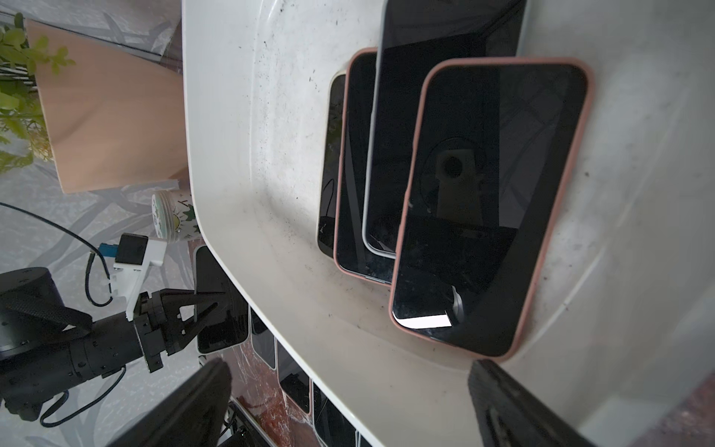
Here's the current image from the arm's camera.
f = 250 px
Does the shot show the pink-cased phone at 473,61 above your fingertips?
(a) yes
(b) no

(a) yes

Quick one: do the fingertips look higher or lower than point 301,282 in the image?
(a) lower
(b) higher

(a) lower

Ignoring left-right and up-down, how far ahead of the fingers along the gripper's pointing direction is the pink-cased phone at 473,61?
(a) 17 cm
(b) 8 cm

(b) 8 cm

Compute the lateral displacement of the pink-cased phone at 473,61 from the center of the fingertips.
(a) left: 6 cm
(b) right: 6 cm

(b) right: 6 cm

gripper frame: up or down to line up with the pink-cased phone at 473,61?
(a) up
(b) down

(a) up

